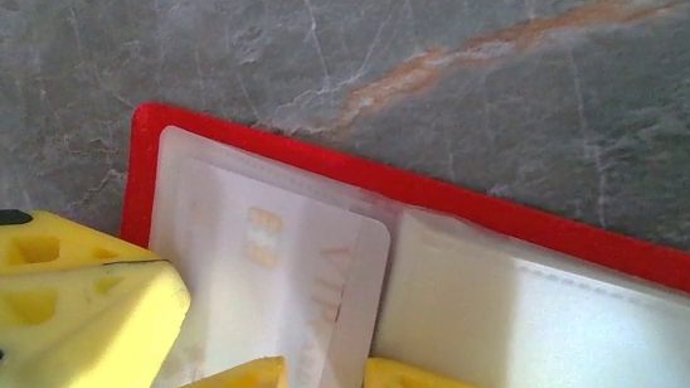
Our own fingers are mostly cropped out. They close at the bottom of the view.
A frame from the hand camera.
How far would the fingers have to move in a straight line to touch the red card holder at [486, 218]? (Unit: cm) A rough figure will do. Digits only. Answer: 4
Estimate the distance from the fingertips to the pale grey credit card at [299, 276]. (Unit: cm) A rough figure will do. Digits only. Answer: 2
